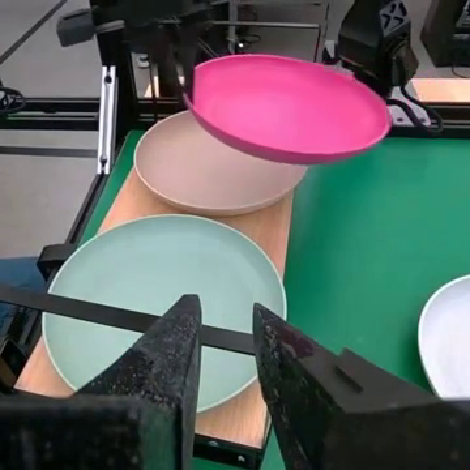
Straight-line range from the fingertips to the pink plate at x=289, y=110: 373 millimeters.
The beige plate at x=208, y=178 sits 398 millimeters from the gripper's fingertips.
From the fingertips, the distance to the pale green plate at x=167, y=256 comes to 295 millimeters.
